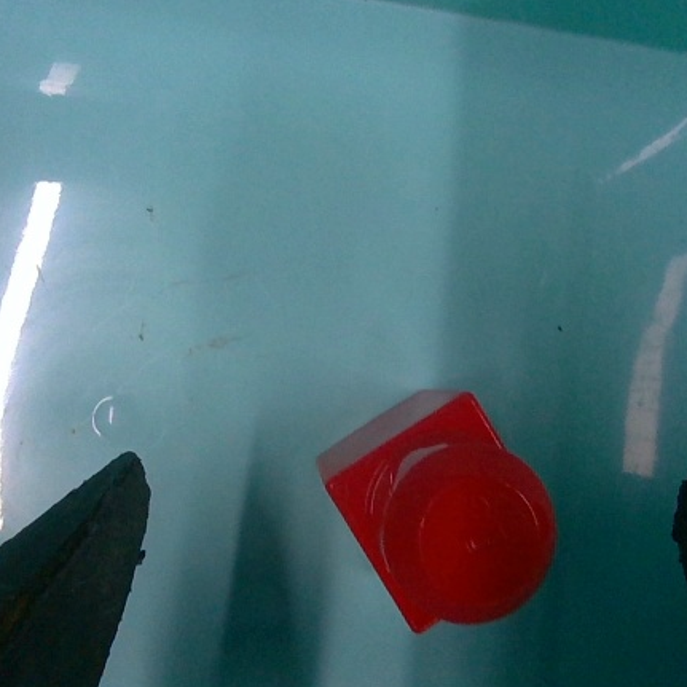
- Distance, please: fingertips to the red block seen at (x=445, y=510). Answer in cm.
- 1.0 cm.
